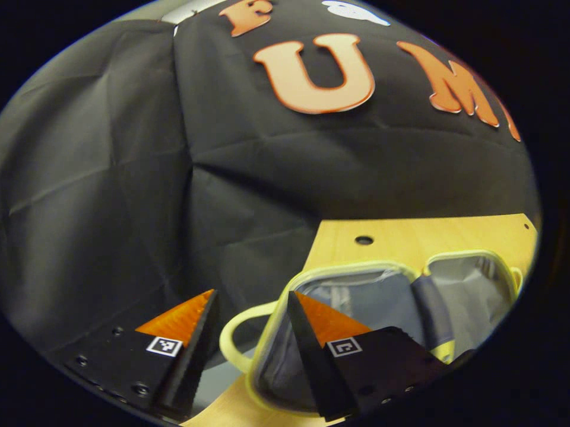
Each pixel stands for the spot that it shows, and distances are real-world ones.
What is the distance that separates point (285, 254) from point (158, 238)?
45.3 centimetres

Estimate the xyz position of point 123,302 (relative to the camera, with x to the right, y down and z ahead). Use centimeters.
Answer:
(-45.9, 30.4, 34.3)

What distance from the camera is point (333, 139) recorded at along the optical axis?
1.652ft

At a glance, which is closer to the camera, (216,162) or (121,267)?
(121,267)

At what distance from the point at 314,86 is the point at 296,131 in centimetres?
17.6

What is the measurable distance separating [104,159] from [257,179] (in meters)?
0.490

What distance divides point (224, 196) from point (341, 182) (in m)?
0.397

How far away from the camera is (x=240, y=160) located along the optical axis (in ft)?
1.953

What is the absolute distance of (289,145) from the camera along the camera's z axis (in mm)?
552

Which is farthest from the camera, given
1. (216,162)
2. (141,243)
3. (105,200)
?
(216,162)

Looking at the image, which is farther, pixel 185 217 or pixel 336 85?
pixel 185 217

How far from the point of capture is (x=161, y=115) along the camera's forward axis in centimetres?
46.0

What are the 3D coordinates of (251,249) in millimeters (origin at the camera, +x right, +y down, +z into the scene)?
(-121, 150, 675)

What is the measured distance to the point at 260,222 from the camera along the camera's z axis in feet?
2.205

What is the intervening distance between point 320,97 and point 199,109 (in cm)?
40.5

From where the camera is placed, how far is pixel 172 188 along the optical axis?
546 mm

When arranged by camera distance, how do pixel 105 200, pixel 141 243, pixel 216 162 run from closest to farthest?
pixel 105 200 → pixel 141 243 → pixel 216 162

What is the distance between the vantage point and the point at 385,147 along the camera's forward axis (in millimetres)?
464

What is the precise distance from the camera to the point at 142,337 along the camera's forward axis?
0.162 ft

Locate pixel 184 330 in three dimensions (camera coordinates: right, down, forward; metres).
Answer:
(-0.048, 0.069, 0.069)

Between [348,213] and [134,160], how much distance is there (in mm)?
696

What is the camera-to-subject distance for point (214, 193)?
633mm

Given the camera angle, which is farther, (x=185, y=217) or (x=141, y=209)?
(x=185, y=217)
